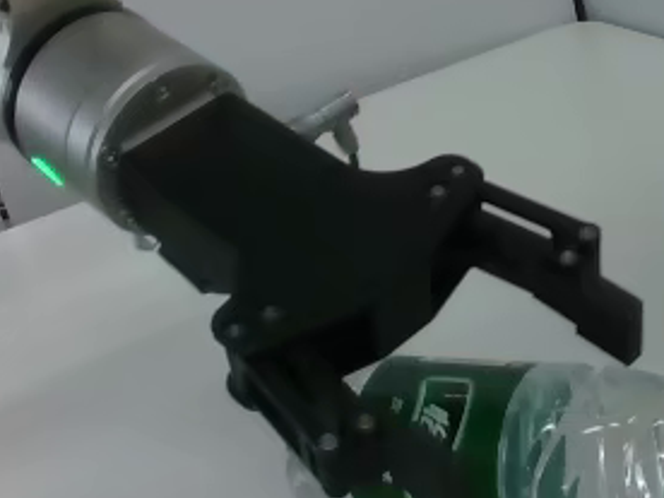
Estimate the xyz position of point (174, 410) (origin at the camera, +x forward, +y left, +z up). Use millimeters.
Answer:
(622, 66, -68)

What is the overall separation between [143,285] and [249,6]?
0.241m

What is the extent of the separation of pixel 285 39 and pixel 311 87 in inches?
1.49

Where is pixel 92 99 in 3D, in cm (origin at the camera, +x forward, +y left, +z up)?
(42.0, 6.8, 4.3)

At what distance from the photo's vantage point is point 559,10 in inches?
38.85

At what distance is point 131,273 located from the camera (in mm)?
778

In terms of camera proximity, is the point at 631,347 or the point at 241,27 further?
the point at 241,27

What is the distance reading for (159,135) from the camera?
41.7cm

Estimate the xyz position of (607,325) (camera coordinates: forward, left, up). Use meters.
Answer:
(0.400, -0.076, -0.021)

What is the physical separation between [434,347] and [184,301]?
0.541 feet

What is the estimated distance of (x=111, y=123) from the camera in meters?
0.414

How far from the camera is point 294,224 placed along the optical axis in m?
0.386

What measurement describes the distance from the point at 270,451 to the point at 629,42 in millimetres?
462

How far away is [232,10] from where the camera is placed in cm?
92.1

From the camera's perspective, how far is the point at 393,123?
35.06 inches

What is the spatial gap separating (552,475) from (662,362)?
0.141 m

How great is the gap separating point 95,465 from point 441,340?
0.149 meters

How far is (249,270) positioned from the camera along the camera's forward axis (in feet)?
1.241

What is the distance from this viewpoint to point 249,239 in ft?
1.266
